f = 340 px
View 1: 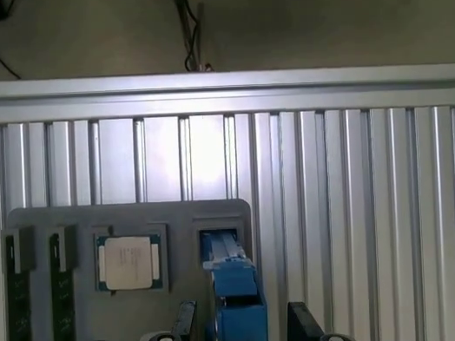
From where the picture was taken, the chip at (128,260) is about 10 inches away.
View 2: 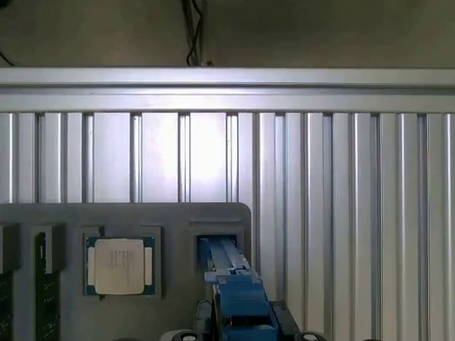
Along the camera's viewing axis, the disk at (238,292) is 5 inches out.
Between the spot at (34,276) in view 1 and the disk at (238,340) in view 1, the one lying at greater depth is the spot at (34,276) in view 1.
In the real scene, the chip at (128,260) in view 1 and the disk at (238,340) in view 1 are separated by 6 inches, point to point.
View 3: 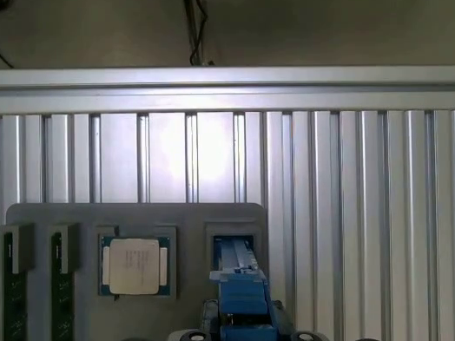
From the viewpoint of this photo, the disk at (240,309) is 4 inches away.
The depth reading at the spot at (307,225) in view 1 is 12 inches.
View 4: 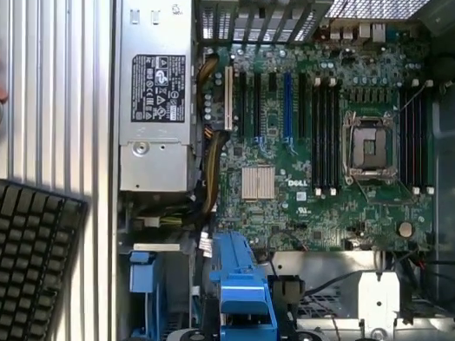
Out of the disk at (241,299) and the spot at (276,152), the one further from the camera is the spot at (276,152).
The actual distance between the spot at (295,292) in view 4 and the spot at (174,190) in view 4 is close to 7 inches.
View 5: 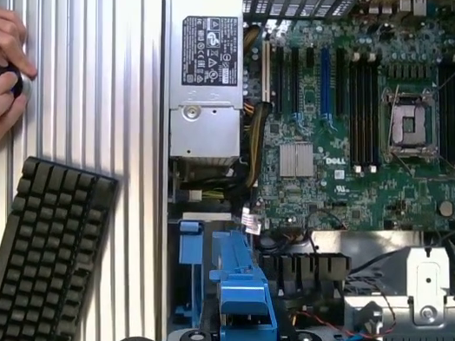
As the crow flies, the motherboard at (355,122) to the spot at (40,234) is 17 inches.
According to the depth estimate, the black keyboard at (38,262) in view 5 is 17 inches from the camera.
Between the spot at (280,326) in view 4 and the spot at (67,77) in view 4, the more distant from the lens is the spot at (67,77) in view 4.
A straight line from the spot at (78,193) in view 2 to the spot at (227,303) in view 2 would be 8 inches long.
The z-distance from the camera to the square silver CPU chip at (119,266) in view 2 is 10 inches.
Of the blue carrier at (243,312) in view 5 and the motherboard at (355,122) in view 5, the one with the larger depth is the motherboard.
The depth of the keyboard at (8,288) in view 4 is 17 inches.
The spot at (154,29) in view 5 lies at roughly 19 inches from the camera.
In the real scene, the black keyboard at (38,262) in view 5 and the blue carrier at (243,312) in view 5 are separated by 16 inches, point to point.
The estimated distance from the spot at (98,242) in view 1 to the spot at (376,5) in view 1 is 50 inches.
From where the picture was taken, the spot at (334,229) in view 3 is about 11 inches away.
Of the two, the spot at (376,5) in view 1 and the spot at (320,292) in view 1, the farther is the spot at (376,5) in view 1.
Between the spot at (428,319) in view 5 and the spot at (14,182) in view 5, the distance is 21 inches.
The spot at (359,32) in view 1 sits 46 inches from the camera.
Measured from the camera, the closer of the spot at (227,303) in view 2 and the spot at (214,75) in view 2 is the spot at (227,303) in view 2.
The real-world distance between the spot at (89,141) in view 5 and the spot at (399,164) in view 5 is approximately 17 inches.
